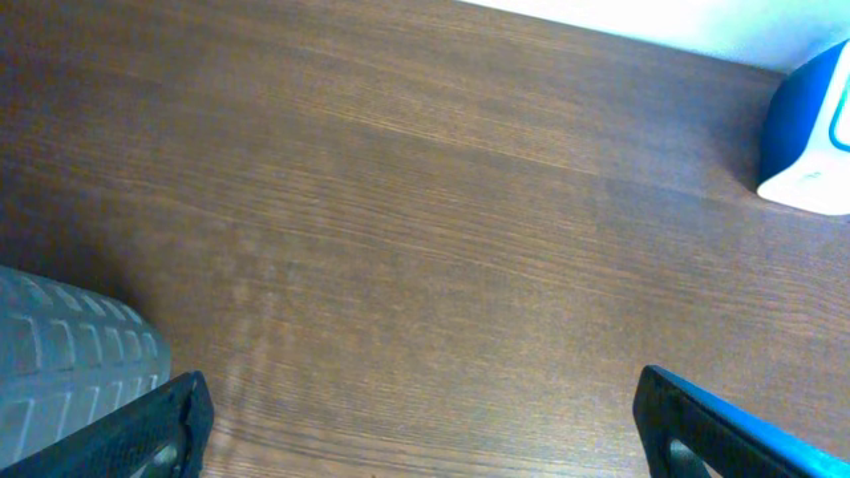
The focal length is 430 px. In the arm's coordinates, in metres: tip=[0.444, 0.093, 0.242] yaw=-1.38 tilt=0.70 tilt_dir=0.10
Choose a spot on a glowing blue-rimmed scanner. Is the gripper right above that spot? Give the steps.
Glowing blue-rimmed scanner: pixel (804, 177)
Spot straight below the gripper: (402, 359)
Offset right in the image ~ 0.330 m
Offset up in the image ~ 0.148 m
Image right, in the arm's axes = (cos(yaw), sin(yaw)) = (cos(-1.38), sin(-1.38)) = (0.190, -0.982)
Image up, in the arm's axes = (-sin(yaw), cos(yaw)) = (0.982, 0.190)
Move = offset right * image right + offset up * image up = 0.330 * (0.190, -0.982) + 0.148 * (0.982, 0.190) = (0.208, -0.296) m
Goal = tip + move = (0.444, 0.093) + (0.208, -0.296) = (0.652, -0.203) m
Distance to move = sqrt(0.208**2 + (-0.296)**2) = 0.362 m
Lined up (within 0.02 m)? 0.362 >= 0.02, so no
